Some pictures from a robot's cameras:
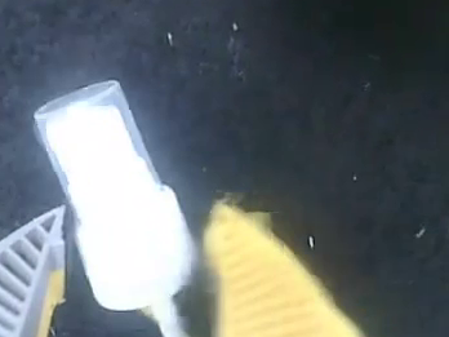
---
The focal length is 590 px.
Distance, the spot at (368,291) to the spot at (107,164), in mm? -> 76 mm
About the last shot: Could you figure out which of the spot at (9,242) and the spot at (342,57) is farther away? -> The spot at (342,57)
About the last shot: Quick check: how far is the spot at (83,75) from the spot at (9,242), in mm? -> 37 mm
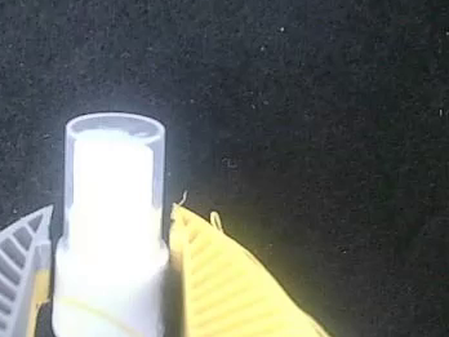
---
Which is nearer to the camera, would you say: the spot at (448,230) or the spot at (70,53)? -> The spot at (70,53)
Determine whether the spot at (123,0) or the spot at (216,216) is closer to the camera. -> The spot at (123,0)
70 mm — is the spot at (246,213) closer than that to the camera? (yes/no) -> No
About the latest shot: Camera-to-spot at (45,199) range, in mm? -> 150 mm
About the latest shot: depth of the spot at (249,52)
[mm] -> 150 mm
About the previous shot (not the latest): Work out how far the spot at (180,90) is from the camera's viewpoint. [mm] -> 125 mm
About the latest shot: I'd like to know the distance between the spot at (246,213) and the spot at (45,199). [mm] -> 55 mm
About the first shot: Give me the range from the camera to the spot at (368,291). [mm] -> 152 mm
